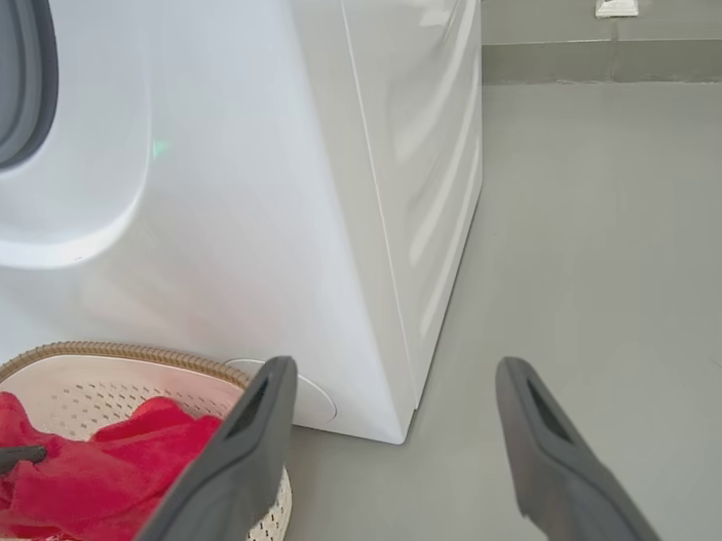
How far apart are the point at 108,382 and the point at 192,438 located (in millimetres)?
118

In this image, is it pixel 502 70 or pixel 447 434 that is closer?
pixel 447 434

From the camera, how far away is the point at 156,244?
31.2 centimetres

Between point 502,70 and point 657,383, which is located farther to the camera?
point 502,70

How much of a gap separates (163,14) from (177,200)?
0.332ft

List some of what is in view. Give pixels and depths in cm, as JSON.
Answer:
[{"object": "basket", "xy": [113, 352], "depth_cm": 42.1}]

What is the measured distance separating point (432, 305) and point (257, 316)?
0.589ft

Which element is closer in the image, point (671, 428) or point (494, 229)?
point (671, 428)

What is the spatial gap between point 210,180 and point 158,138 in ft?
0.10

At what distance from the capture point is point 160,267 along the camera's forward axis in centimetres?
32.7

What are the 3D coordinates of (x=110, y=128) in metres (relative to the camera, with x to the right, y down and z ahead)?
(-0.138, -0.078, 0.279)

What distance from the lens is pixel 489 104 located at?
0.85 metres

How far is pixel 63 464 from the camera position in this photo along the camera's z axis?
31.7 centimetres

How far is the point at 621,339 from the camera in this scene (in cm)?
48.2

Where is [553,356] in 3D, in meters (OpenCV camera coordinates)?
(0.185, 0.084, 0.482)

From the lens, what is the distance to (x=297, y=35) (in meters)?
0.19

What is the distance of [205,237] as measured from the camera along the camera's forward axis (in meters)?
0.29

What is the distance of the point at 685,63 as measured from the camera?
2.538 ft
